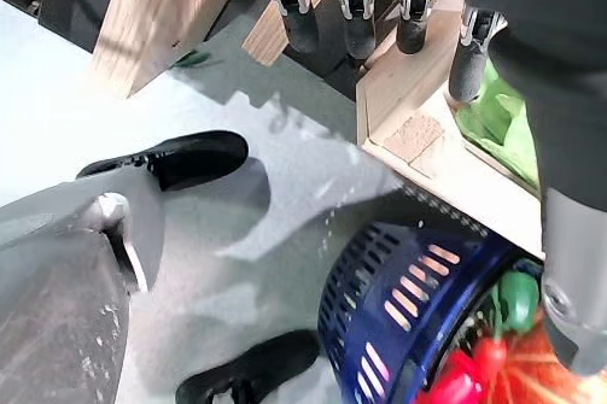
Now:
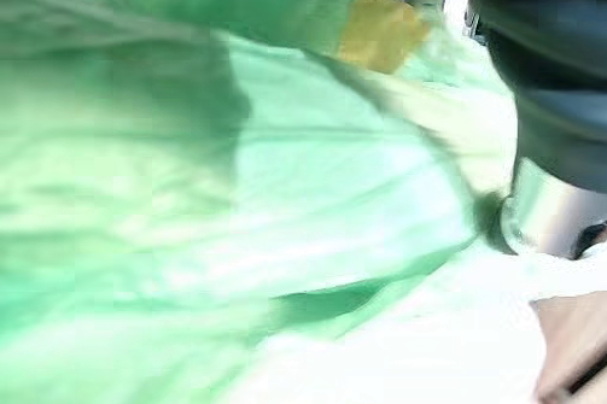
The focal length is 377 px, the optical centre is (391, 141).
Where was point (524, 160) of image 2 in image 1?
moved
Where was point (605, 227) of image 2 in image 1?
on the gripper
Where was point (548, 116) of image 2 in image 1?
moved
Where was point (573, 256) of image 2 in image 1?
on the gripper
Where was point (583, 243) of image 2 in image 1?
on the gripper
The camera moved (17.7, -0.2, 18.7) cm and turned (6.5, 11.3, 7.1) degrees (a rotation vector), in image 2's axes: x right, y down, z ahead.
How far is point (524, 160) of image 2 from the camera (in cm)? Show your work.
In image 1: it moved, so can't triangulate
Depth by eye: about 7.5 cm
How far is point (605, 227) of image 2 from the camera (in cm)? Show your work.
In image 1: it moves with the camera, so can't triangulate
Depth by eye: about 7.5 cm
